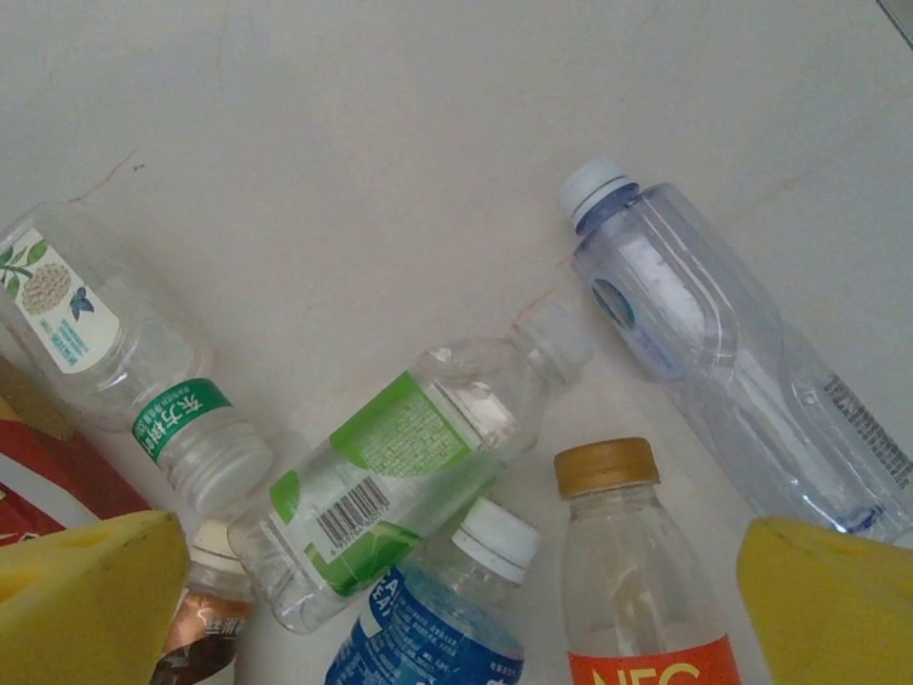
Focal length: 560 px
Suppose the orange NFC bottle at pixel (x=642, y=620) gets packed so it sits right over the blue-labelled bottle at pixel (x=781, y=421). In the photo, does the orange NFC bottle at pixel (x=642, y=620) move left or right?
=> right
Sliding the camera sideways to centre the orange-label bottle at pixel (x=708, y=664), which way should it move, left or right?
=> right
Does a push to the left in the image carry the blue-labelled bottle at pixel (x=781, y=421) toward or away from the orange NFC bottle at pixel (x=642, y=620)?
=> toward
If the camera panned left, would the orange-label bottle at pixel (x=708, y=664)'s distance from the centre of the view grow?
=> yes
